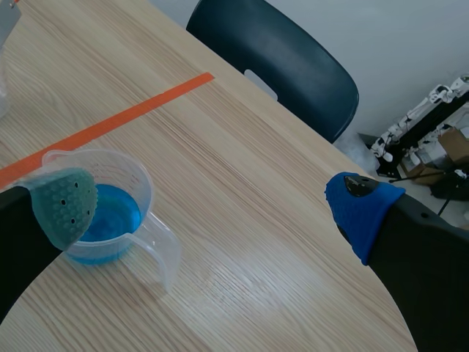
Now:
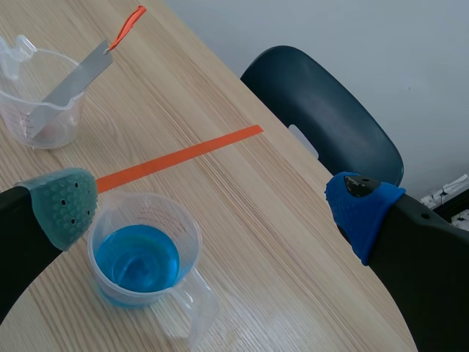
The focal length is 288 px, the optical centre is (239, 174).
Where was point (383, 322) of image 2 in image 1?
hidden
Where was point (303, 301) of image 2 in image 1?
[273, 231]
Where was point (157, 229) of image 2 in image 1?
[112, 185]
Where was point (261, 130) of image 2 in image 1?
[213, 77]
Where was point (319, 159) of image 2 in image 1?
[278, 100]
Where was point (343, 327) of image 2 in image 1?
[313, 248]
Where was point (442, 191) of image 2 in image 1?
[407, 118]
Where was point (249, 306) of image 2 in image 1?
[220, 245]
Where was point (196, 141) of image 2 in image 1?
[145, 97]
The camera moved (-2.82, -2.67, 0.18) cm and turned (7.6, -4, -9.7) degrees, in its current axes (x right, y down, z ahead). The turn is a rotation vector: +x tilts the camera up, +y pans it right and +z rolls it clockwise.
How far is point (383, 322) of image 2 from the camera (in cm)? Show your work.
Match in image 1: hidden, so can't triangulate
Estimated depth ~ 38.7 cm
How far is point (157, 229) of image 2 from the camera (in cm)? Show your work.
Match in image 1: (112, 185)
Lens distortion: small
Corrected for the turn = (112, 185) rotated by (-7.6, 4, 9.7) degrees = (131, 203)
Disparity in x = 131 - 157 = -26 px
Pixels from centre = 131 - 239 = -108 px
Depth = (focal length * move right - pixels from centre * move ahead) / disparity = (288 * (-2.82) - (-108) * 0.18) / (-26) = (-812.16 - (-19.44)) / (-26) = -792.72 / (-26) = 30.5 cm
